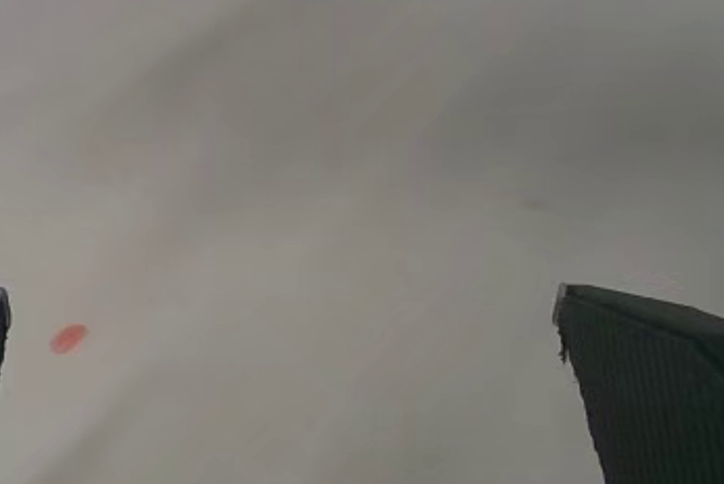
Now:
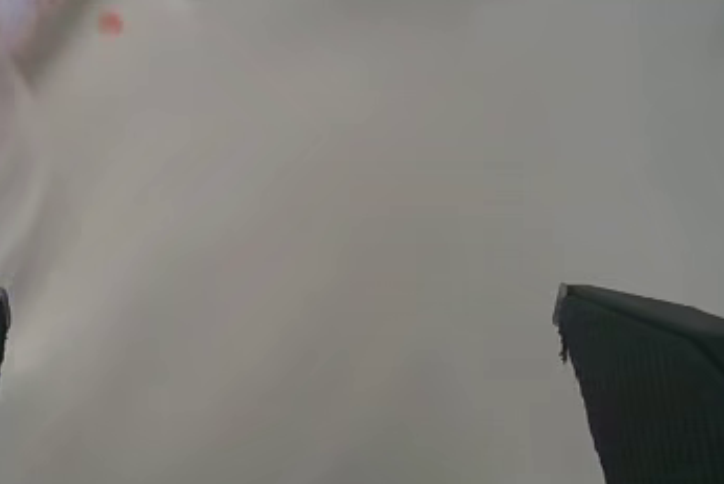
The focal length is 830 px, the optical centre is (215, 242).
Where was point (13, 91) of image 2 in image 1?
out of view
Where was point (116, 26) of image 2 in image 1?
[89, 333]
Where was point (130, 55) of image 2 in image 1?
[103, 368]
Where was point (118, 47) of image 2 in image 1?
[90, 358]
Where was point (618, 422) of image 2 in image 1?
on the gripper
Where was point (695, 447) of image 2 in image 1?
on the gripper
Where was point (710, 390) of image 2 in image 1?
on the gripper
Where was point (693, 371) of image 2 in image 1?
on the gripper
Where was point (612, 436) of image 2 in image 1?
on the gripper
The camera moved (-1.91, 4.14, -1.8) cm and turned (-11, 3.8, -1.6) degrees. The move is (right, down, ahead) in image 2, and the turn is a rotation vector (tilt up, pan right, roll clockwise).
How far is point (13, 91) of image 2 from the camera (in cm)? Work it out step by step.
In image 1: out of view, so can't triangulate
Depth by eye ≈ 21.5 cm
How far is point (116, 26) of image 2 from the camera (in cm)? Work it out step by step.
In image 1: (89, 333)
Lens distortion: small
With the camera's turn undone = (89, 333) rotated by (11, -3.8, 1.6) degrees = (32, 169)
Disparity in y = 169 - 26 = 143 px
Pixels from centre = 169 - 242 = -73 px
Depth = (focal length × move down - pixels from centre × move ahead) / disparity = (830 × 4.14 - (-73) × (-1.8)) / 143 = (3436.2 - 131.4) / 143 = 3304.8 / 143 = 23.1 cm
